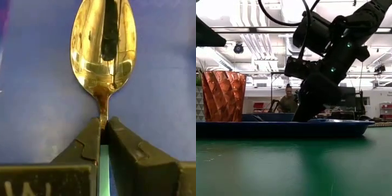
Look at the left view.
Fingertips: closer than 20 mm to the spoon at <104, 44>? No
